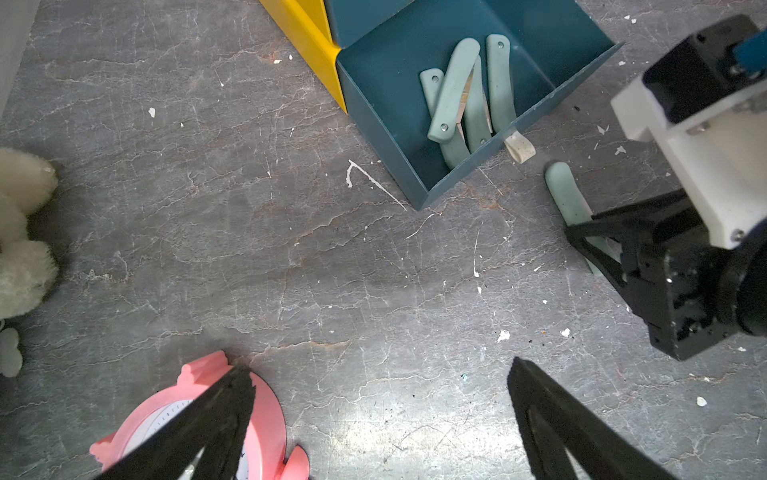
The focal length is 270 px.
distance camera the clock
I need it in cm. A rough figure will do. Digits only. 17
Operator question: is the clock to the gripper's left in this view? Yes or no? Yes
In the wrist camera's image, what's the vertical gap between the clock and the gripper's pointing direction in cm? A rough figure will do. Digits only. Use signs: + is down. 11
